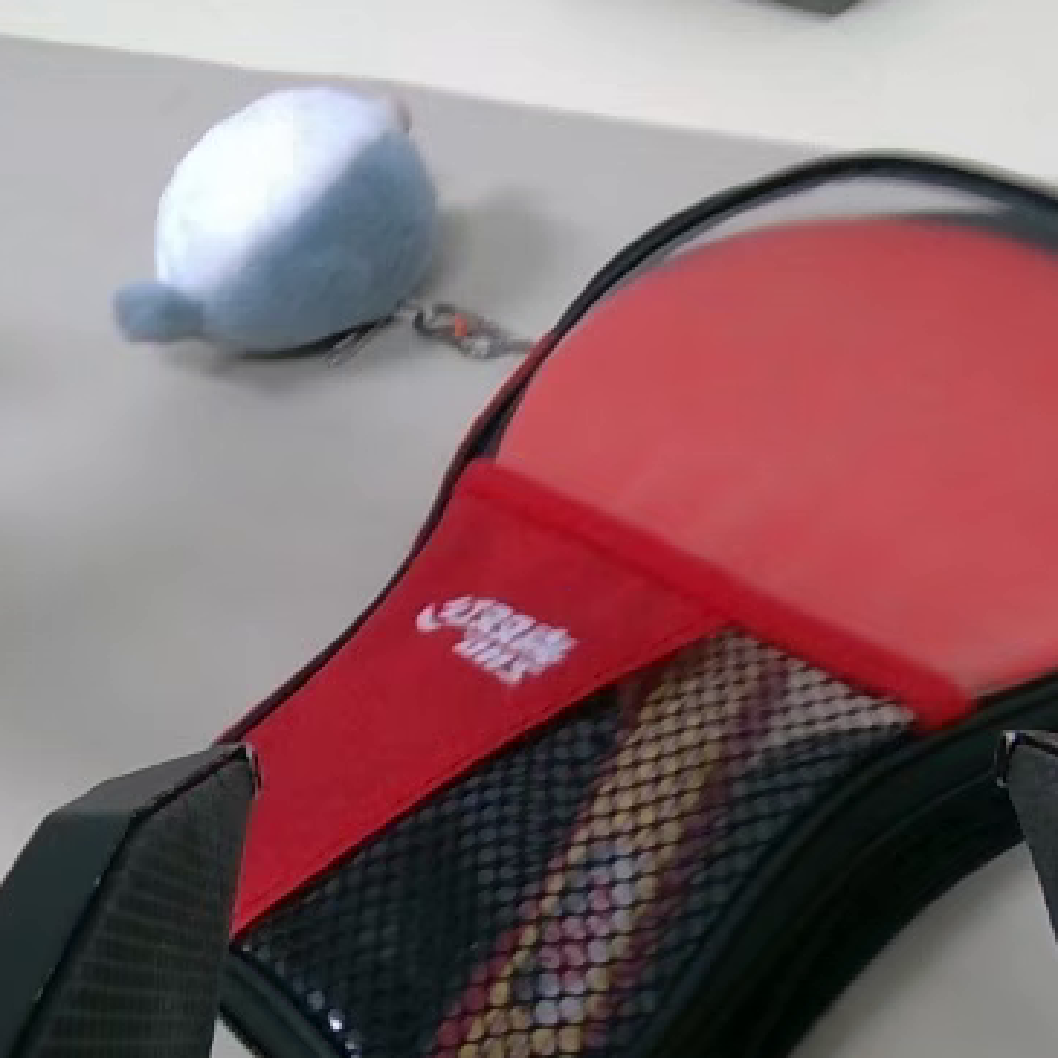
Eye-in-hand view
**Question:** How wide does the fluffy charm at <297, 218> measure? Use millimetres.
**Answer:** approximately 76 mm

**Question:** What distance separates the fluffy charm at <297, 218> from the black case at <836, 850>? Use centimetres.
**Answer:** approximately 21.9 cm

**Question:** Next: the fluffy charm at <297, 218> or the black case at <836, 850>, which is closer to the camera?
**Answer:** the black case

